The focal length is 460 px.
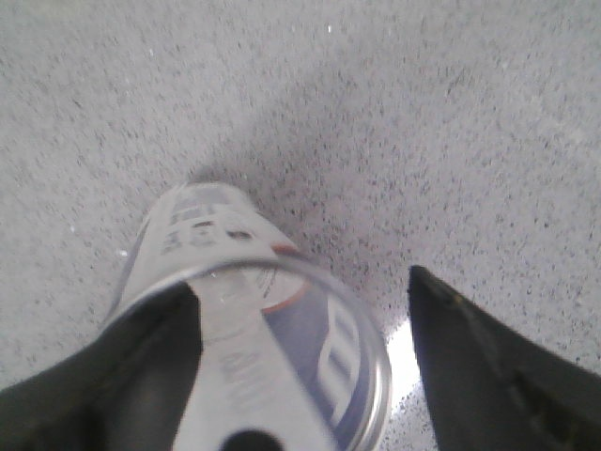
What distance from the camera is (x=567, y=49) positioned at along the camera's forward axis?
1.106 feet

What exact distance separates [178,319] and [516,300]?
0.875 feet

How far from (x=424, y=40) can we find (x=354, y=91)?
0.065 meters

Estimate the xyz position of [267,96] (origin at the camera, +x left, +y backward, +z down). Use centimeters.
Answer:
(2.5, -34.0, -8.0)

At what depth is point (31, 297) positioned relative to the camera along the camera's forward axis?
1.034ft

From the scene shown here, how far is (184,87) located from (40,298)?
0.177 meters

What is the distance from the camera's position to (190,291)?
0.105 metres

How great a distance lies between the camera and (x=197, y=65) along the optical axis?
34.7 centimetres

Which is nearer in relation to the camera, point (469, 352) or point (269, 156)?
point (469, 352)

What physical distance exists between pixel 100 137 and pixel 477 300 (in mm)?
286

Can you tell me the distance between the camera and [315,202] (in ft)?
1.054

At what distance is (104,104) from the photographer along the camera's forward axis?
0.344 metres

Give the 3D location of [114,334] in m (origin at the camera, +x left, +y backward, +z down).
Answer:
(0.034, -0.084, 0.024)

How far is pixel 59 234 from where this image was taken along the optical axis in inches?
12.75

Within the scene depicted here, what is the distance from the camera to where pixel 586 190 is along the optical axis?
315mm

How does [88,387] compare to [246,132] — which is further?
[246,132]
